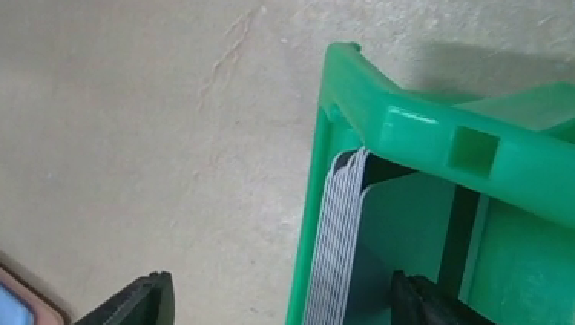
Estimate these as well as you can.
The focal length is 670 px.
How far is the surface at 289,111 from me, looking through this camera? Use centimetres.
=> 21.2 cm
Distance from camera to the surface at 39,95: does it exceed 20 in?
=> no
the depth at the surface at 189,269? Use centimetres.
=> 25.1 cm
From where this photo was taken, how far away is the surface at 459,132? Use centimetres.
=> 9.9 cm
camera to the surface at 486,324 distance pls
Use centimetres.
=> 10.5 cm
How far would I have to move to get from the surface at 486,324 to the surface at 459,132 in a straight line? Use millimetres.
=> 31 mm
